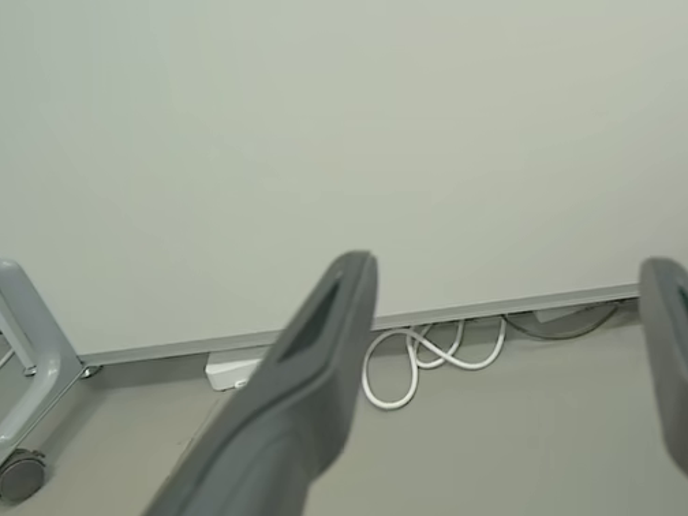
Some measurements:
Checking: how far is the spot at column 437, row 294 from my camera right now? Tell me briefly.
Looks like 84.3 cm.

Tell me how far it is between the spot at column 153, row 309 and the spot at column 402, row 348. Tell me briefly.
About 32.7 cm, straight-line.

Camera-to-spot at column 153, row 309 range? Tell me briefly.
96.1 cm.

Say which is more distant from the camera: the spot at column 41, row 149 or the spot at column 391, row 134. Answer in a sentence.
The spot at column 41, row 149, it's more distant.

